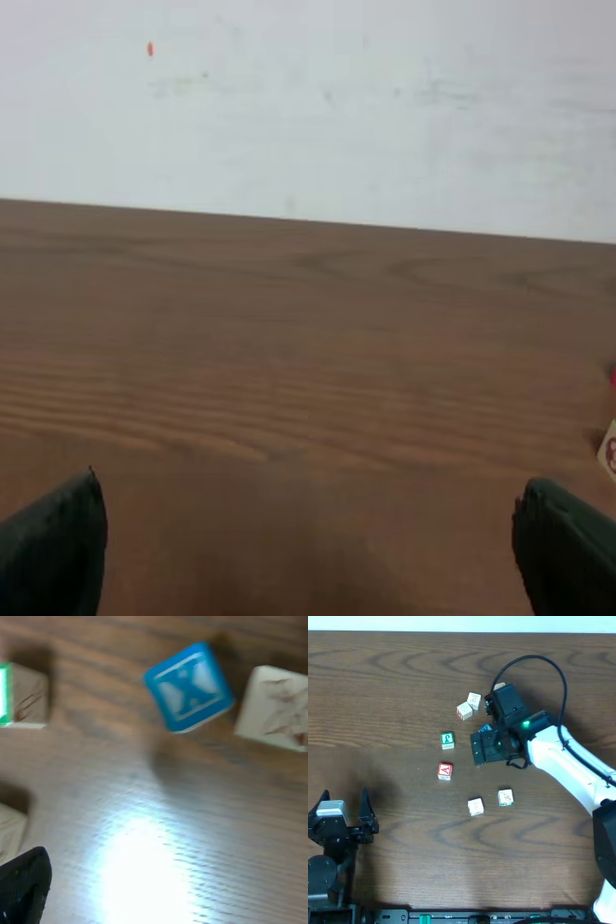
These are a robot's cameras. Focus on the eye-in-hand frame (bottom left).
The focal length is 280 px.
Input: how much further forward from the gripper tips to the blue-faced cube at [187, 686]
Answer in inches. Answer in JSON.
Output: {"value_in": 2.1}
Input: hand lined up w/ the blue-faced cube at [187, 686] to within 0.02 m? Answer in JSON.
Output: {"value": false}
